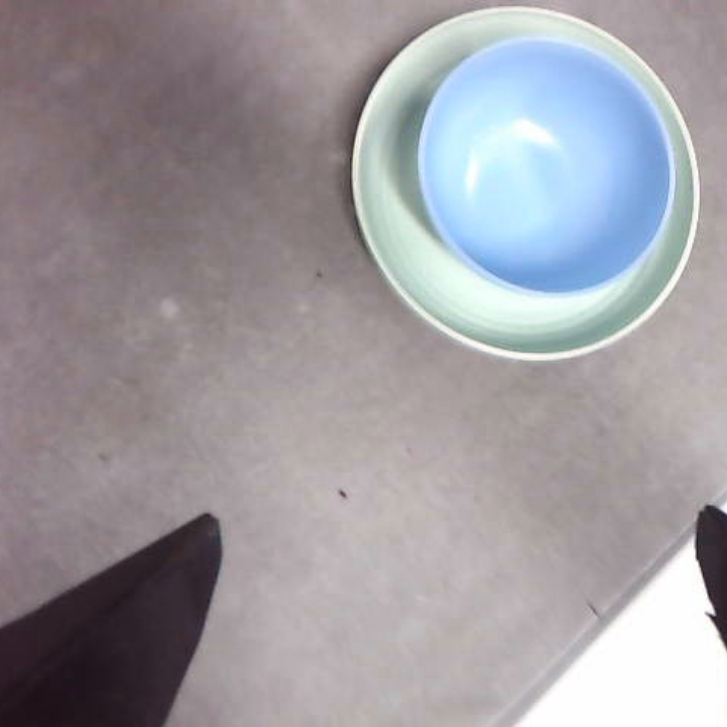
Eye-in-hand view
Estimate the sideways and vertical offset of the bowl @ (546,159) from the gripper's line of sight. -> 4.9 centimetres to the right, then 4.2 centimetres up
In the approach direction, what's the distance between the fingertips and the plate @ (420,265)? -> 27.9 centimetres
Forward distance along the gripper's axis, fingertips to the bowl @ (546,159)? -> 32.0 centimetres
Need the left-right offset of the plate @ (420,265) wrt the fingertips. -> 2.4 centimetres to the left
